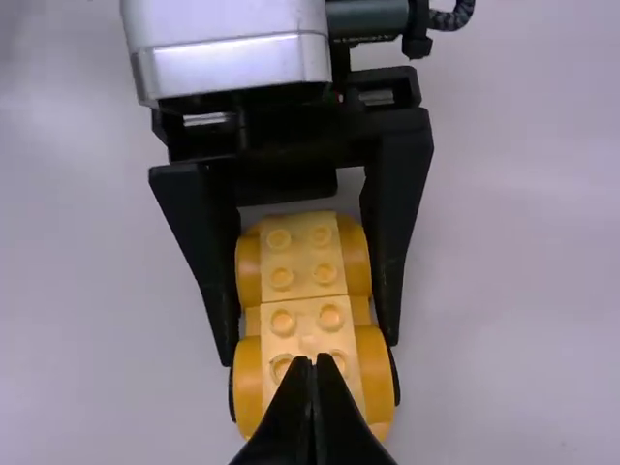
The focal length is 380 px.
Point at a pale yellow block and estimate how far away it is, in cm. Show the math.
Position in the image: (302, 263)
Edge pixels: (260, 260), (341, 252)
Size in the image = √((341 - 260)² + (260 - 252)²) = 81 px
Real size ≈ 3.0 cm
Distance = focal length × real size / size in the image = 380 × 3.0 / 81 = 14.1 cm
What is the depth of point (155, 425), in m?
0.153
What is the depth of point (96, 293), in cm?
18.6
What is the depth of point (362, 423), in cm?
6.2
